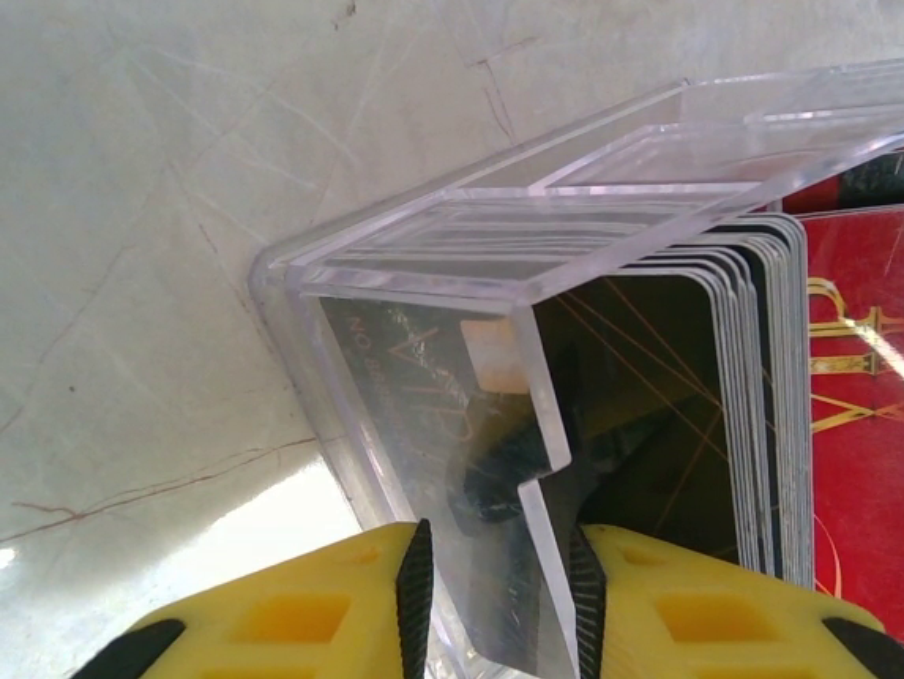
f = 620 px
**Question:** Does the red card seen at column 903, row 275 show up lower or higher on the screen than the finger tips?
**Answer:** higher

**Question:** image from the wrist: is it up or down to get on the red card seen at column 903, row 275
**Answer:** up

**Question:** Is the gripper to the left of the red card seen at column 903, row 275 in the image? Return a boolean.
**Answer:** true

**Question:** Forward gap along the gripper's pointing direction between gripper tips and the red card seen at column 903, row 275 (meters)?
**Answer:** about 0.007 meters

